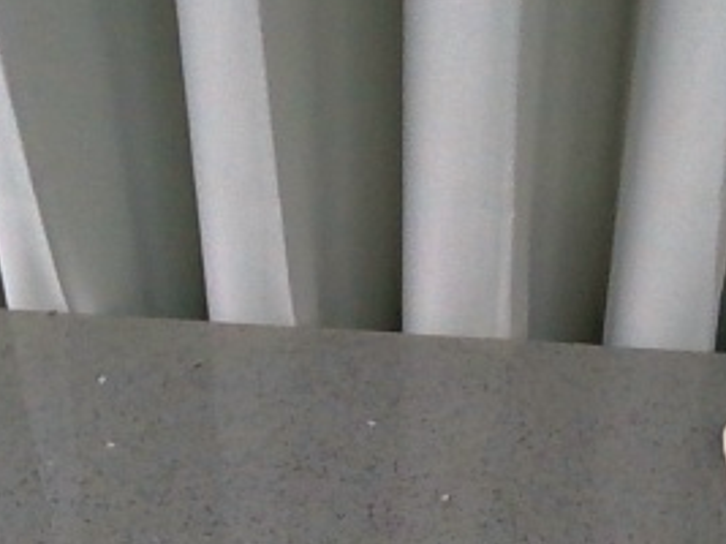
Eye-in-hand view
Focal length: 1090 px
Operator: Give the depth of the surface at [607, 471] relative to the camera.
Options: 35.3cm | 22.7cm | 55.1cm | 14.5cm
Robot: 55.1cm
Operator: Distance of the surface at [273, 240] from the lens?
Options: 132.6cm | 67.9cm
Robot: 67.9cm
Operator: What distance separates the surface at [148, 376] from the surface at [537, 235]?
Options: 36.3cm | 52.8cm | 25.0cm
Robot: 25.0cm
